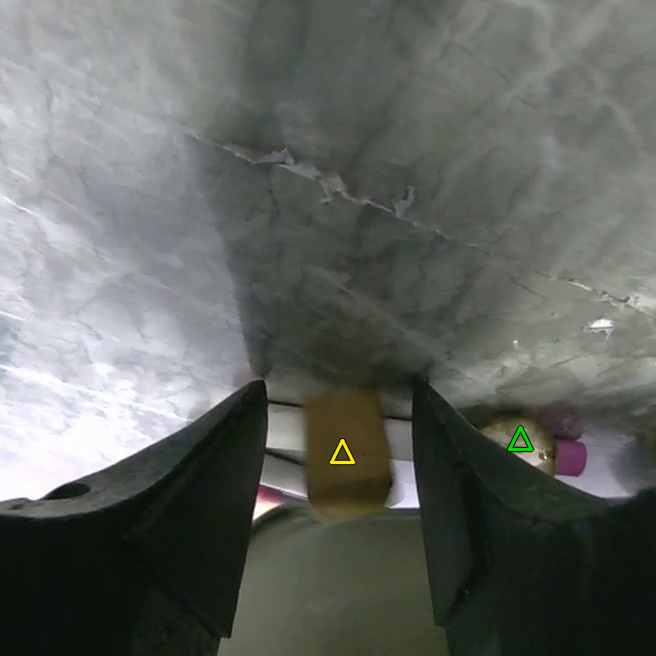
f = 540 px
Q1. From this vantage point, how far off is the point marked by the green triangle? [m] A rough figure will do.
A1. ~0.15 meters

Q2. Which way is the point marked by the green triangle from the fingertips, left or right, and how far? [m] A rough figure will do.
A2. right by 0.05 meters

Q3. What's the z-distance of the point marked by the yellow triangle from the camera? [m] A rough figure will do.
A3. ~0.15 meters

